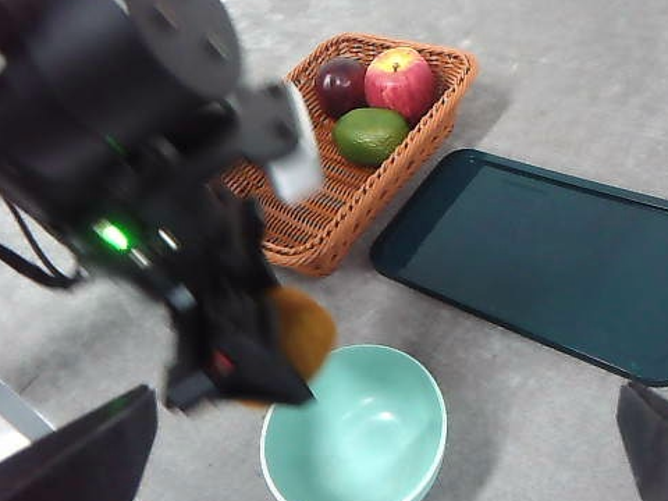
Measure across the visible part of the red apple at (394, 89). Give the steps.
Real size ≈ 6.2 cm
Endpoints: (378, 106), (425, 60)
Apparent size = √((425 − 378)² + (106 − 60)²) = 66 px
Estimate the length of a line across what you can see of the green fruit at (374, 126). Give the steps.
Real size ≈ 6.1 cm
Endpoints: (344, 156), (391, 110)
Apparent size = √((391 − 344)² + (156 − 110)²) = 66 px
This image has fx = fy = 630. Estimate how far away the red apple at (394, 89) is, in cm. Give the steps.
Depth = focal length × real size / apparent size = 630 × 6.2 / 66 = 59.2 cm
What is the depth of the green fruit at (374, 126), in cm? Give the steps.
Depth = focal length × real size / apparent size = 630 × 6.1 / 66 = 58.2 cm
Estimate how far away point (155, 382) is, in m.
0.522
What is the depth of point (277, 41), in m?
0.846
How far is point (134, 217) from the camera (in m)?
0.256
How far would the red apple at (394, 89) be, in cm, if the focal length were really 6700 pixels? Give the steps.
Depth = focal length × real size / apparent size = 6700 × 6.2 / 66 = 629.4 cm
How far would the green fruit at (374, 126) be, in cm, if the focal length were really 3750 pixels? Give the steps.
Depth = focal length × real size / apparent size = 3750 × 6.1 / 66 = 346.6 cm
